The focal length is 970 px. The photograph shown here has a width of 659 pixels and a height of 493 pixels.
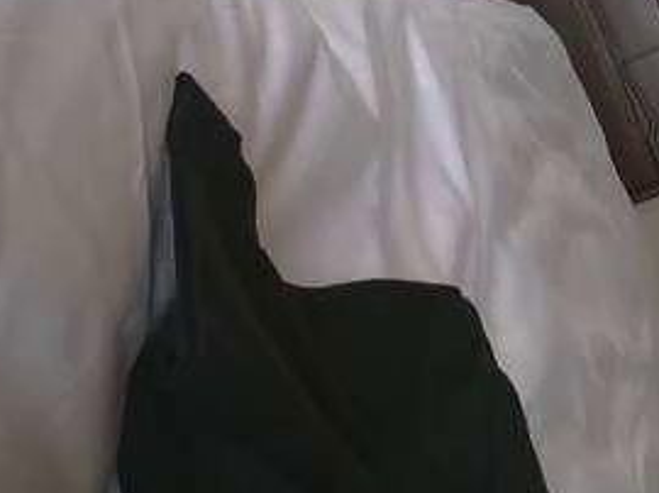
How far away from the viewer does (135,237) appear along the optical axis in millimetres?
221

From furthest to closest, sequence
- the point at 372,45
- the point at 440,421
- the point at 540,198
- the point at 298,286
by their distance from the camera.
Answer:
the point at 540,198
the point at 372,45
the point at 440,421
the point at 298,286

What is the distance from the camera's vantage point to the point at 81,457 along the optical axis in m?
0.192

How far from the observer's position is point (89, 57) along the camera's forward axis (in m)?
0.204

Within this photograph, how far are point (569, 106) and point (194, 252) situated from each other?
3.951ft

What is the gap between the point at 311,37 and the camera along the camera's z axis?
1.191ft

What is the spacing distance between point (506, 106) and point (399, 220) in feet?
1.532

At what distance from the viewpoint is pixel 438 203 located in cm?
49.8

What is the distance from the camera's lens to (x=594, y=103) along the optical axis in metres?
3.064

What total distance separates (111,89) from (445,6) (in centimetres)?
74.9

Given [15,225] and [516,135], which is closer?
[15,225]

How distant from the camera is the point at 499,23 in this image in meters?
1.159

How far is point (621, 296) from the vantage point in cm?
100.8

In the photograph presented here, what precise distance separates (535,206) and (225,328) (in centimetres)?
60.4

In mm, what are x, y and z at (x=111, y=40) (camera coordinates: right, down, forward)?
(-49, -46, 215)

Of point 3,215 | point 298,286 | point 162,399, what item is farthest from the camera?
point 298,286

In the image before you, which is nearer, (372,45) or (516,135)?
(372,45)

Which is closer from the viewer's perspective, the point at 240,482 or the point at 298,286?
the point at 240,482

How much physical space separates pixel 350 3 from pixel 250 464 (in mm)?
304

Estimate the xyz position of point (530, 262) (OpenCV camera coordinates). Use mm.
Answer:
(122, 11, 631)

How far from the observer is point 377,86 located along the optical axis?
0.449m

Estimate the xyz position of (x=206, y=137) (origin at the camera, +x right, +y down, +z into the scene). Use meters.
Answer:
(-0.033, -0.029, 0.261)

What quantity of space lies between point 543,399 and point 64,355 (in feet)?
1.272
